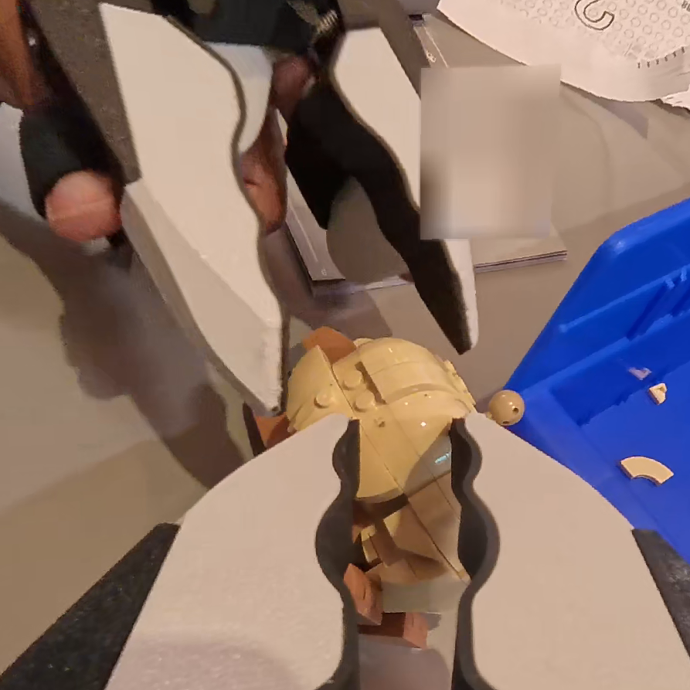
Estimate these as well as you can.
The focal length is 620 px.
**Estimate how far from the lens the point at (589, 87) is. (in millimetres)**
387 millimetres

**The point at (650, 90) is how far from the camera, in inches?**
14.4 inches

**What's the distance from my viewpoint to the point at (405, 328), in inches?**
10.4 inches

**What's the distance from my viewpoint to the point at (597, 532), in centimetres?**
8.7 centimetres

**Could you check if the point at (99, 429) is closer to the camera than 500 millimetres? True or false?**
True

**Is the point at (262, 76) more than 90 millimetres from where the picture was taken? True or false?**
True

